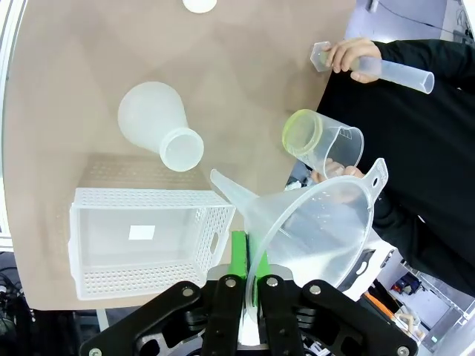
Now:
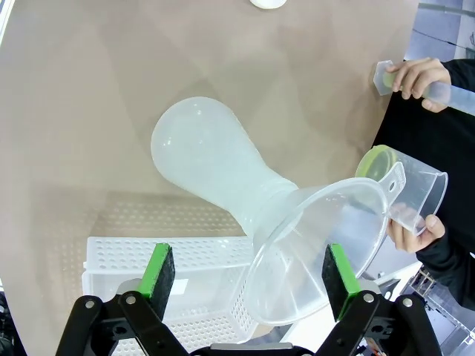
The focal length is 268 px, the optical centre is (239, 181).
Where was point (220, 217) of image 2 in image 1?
[177, 174]
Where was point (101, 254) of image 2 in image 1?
[84, 198]
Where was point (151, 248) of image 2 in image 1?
[121, 195]
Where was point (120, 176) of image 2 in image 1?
[98, 141]
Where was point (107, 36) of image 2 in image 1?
[85, 44]
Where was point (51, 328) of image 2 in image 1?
[46, 272]
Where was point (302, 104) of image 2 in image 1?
[238, 83]
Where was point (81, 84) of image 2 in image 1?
[69, 78]
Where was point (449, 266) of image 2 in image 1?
[390, 223]
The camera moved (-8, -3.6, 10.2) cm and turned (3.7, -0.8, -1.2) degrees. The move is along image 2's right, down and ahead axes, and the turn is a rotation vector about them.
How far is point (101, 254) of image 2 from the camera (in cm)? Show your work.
In image 1: (84, 198)
Lens distortion: too large to triangulate
Estimated depth: about 26.0 cm
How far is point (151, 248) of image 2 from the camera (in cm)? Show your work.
In image 1: (121, 195)
Lens distortion: too large to triangulate
Estimated depth: about 30.6 cm
